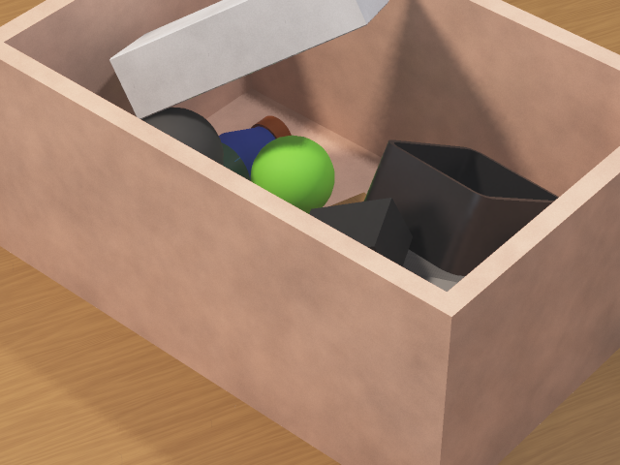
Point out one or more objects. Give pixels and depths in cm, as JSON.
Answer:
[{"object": "ball", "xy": [294, 171], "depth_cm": 124.9}]

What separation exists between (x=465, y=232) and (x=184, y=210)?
168 millimetres

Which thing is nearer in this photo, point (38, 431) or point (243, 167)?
point (38, 431)

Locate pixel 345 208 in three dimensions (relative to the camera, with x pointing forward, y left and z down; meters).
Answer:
(1.144, -0.021, -0.014)

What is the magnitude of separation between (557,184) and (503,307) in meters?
0.231

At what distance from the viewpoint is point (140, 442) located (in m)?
1.172

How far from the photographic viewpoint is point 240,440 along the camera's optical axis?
117.4 centimetres

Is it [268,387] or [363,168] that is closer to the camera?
[268,387]

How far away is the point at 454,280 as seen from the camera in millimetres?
1276

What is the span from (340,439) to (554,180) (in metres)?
0.250

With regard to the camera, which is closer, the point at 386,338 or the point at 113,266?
the point at 386,338

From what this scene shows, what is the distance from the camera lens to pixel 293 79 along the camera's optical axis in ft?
4.605

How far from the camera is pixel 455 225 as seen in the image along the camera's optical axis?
1.132m

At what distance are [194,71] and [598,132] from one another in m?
0.263

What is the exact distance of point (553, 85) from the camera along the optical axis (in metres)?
1.228

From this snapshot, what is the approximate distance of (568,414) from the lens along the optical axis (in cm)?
119.4

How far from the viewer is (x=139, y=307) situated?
1226 millimetres

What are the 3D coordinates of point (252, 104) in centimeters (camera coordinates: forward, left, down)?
(142.8, 4.3, -9.7)
